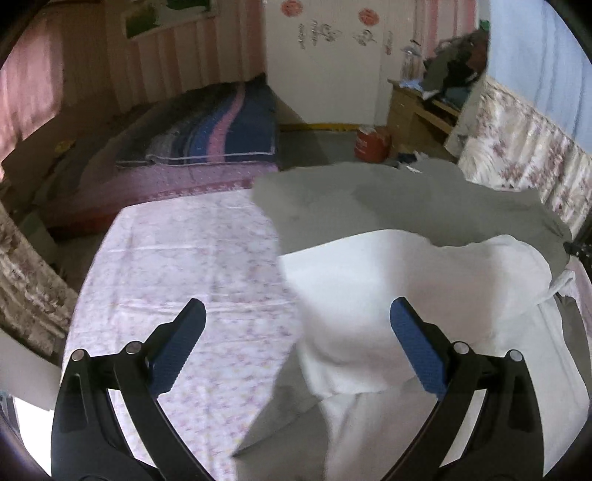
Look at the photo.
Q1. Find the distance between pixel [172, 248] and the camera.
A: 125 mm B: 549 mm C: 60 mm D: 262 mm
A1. D: 262 mm

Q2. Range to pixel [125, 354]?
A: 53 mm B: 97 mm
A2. A: 53 mm

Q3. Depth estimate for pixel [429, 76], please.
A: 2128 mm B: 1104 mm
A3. B: 1104 mm

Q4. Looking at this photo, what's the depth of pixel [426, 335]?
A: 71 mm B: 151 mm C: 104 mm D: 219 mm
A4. A: 71 mm

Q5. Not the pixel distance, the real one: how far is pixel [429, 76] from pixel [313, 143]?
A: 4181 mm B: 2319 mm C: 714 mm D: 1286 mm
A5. D: 1286 mm

